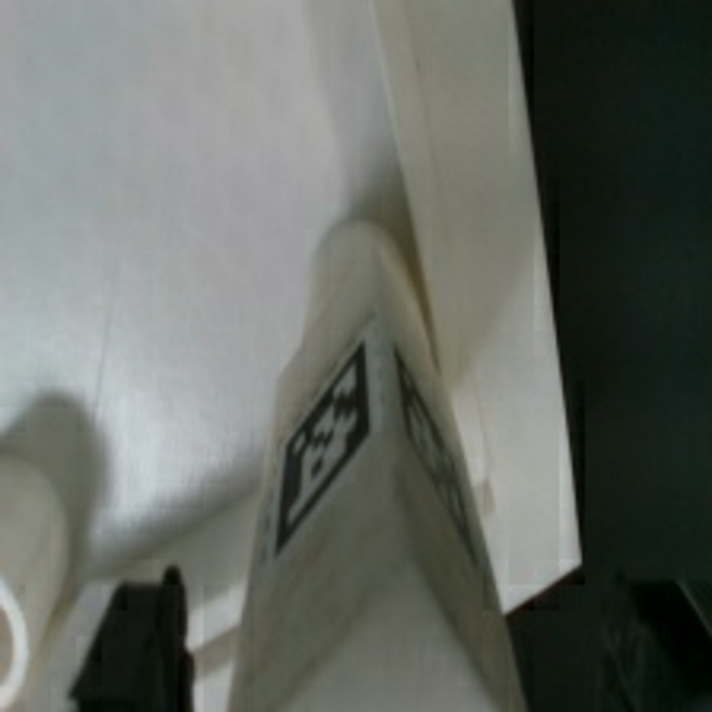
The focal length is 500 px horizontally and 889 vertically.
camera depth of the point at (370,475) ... 7.0 cm
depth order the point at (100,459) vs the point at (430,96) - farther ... the point at (100,459)
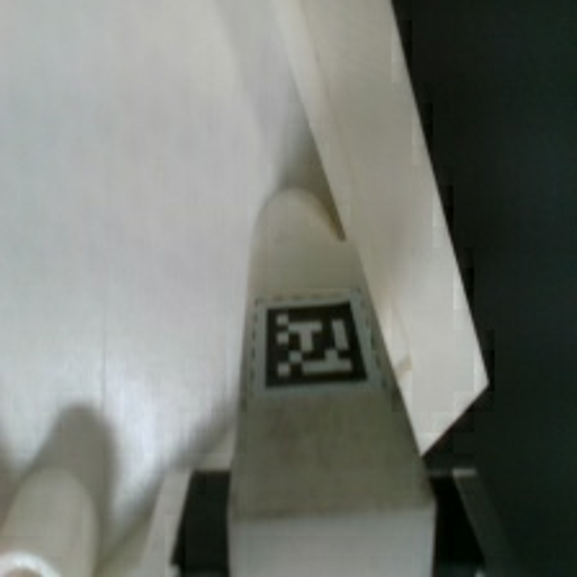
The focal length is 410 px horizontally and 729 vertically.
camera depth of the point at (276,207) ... 13.9 cm
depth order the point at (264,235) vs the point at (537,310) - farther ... the point at (537,310)
